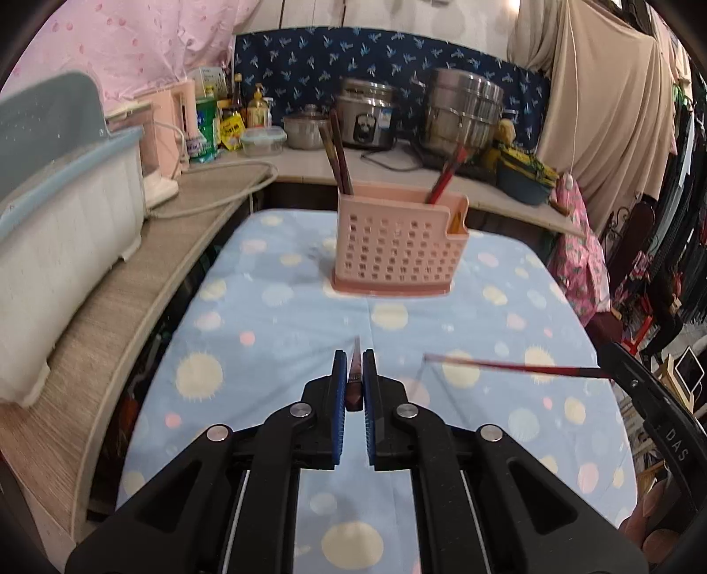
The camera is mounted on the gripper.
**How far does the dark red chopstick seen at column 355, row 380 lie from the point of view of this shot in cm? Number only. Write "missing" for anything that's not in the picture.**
12

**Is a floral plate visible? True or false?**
False.

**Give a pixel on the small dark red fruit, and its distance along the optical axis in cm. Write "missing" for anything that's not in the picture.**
missing

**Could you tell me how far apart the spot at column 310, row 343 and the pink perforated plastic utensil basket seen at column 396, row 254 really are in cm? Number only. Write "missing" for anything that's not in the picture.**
16

